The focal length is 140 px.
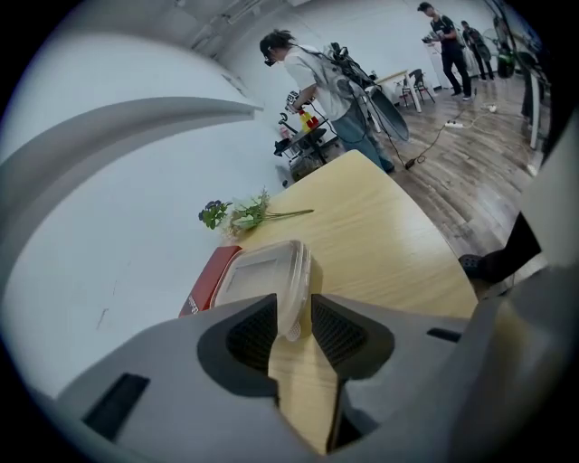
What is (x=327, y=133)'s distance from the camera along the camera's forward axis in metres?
2.390

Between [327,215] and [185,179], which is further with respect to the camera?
[185,179]

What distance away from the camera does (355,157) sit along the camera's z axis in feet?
0.964

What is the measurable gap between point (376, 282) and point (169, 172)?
0.791 metres

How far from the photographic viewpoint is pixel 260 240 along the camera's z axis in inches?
12.77

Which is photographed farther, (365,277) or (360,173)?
(360,173)

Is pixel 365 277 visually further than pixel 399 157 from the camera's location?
No

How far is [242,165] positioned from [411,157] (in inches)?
63.73

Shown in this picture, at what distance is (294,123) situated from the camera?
2.225 metres

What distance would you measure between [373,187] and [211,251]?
584 mm

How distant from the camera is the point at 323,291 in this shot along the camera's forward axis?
144 mm

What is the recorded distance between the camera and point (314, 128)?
3.392ft

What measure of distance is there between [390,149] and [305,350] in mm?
2010

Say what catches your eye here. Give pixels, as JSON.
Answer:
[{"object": "container", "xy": [261, 276]}]

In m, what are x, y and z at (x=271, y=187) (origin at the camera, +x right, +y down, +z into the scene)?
(-0.185, -0.393, 1.254)

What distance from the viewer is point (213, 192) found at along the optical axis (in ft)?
2.147

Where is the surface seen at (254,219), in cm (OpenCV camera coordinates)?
(-10.4, -2.8, 38.0)

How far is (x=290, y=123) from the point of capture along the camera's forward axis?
2.212 m
